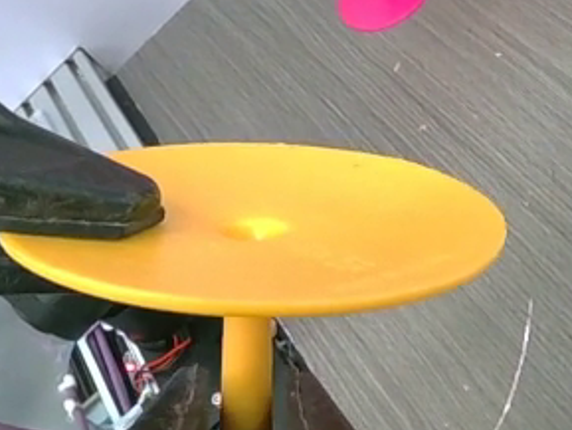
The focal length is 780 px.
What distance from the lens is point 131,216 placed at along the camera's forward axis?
0.109 meters

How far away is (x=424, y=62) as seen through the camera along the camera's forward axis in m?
0.539

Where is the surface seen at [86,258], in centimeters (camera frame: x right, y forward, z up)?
(-2.6, 10.0, -0.6)

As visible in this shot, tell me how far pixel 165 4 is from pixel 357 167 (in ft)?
2.145

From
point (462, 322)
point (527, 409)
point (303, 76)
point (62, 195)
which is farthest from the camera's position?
point (303, 76)

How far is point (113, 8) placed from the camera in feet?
2.418

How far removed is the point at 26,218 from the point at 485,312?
1.220 ft

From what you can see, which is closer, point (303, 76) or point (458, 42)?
point (458, 42)

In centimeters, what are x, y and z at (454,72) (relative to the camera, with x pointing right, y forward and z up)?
(10.9, 52.3, 9.2)

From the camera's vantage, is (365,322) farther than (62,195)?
Yes

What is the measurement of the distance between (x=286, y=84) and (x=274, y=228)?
480 millimetres

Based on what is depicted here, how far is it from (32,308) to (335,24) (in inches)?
12.26

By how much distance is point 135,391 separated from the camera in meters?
0.537

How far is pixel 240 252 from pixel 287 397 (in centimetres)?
3.0

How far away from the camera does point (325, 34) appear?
0.596 metres

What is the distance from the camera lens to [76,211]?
0.105 metres

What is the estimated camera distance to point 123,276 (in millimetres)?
96

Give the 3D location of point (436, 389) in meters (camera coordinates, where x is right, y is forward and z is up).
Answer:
(0.084, 0.433, -0.098)

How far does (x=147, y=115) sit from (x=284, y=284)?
0.576m

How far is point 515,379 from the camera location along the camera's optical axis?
415 millimetres

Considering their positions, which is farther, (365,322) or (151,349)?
(151,349)

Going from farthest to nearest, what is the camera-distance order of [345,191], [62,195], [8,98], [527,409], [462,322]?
[8,98]
[462,322]
[527,409]
[345,191]
[62,195]

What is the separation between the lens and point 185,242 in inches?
4.44
